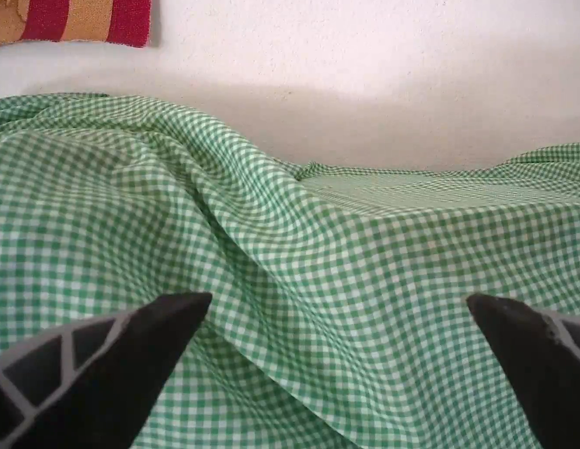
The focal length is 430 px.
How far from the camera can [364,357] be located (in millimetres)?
200

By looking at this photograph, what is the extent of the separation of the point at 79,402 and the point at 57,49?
507 mm

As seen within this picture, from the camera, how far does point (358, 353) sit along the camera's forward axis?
201 millimetres

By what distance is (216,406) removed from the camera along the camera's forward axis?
193 millimetres

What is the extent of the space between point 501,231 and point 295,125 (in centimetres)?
35.1

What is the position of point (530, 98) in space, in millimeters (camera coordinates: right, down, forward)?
(334, -173, 536)

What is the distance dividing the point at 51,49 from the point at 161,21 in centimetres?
13.0

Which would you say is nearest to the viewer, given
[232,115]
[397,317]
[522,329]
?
[522,329]

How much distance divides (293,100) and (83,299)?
38.2 cm

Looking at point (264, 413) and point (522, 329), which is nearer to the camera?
point (522, 329)

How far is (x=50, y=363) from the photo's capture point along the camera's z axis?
0.264 ft

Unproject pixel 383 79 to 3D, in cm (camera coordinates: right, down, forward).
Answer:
(11.5, -18.2, 51.0)

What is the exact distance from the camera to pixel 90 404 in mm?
78

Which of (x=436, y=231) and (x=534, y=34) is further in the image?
(x=534, y=34)

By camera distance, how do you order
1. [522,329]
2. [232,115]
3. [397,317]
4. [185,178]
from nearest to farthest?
[522,329], [397,317], [185,178], [232,115]

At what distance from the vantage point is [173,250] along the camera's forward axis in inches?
8.97

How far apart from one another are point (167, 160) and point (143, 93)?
0.896ft

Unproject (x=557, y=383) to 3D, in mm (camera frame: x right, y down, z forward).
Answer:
(51, 32, 76)

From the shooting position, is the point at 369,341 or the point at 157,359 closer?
the point at 157,359

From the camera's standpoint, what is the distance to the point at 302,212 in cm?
21.3

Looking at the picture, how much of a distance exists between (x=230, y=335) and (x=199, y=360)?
0.022 m

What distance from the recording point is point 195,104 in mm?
495

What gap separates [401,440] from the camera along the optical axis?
20.4cm
